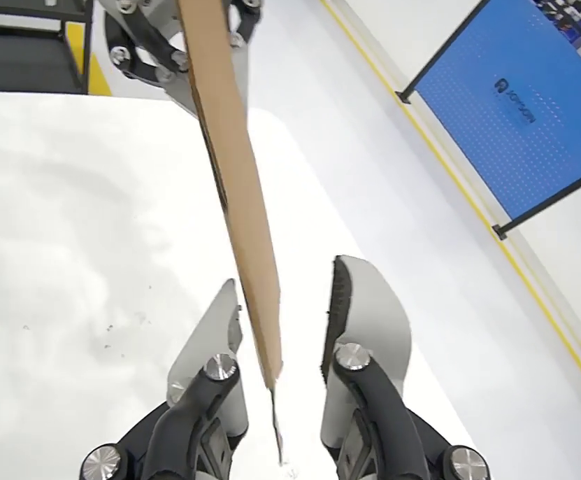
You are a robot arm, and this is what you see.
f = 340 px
point 554,231 depth estimate:
7.9 ft
nearer to lens (point 419,61 / point 436,240):
Point 436,240
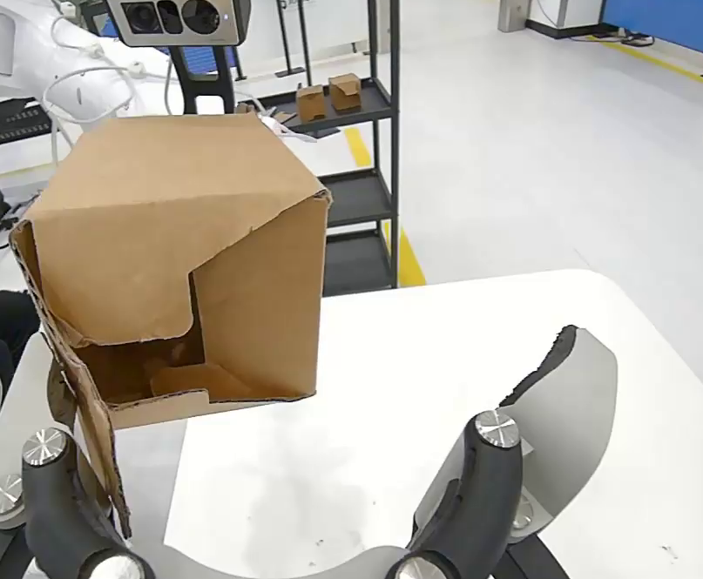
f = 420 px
point 520,310 depth estimate:
1.9 ft
nearer to lens (point 422,42 / point 577,106):
Point 577,106
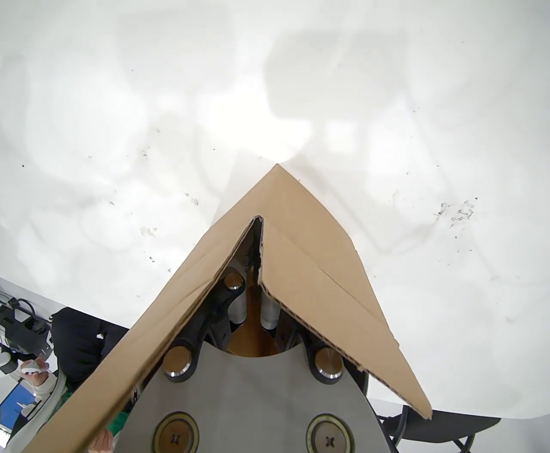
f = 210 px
point 170,35 depth estimate:
0.4 ft
nearer to lens (point 441,364 / point 233,19):
Point 233,19
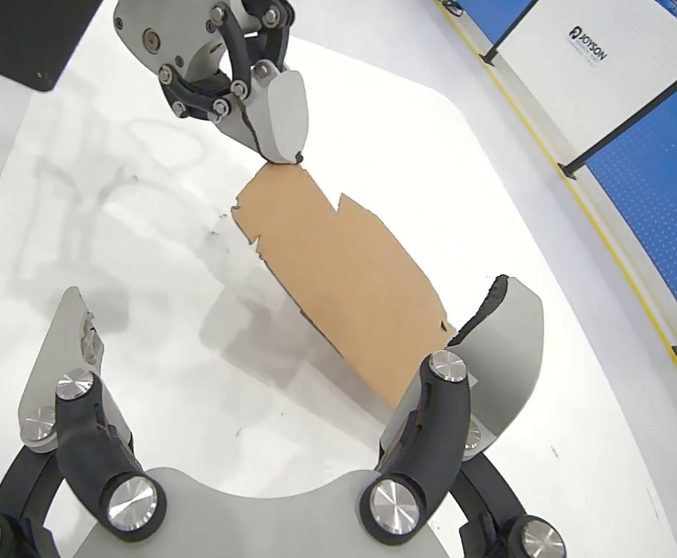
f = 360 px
point 541,408 depth estimate:
1.2 ft
nearer to lens (point 161,271 / point 0,69):
Point 0,69
